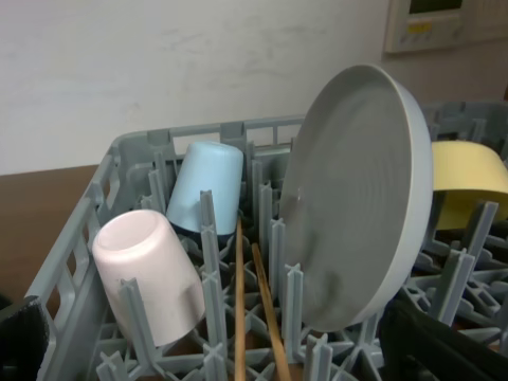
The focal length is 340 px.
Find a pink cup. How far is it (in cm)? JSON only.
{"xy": [147, 269], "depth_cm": 23.5}
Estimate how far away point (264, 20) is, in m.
0.534
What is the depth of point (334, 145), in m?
0.287
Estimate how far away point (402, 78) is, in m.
0.589
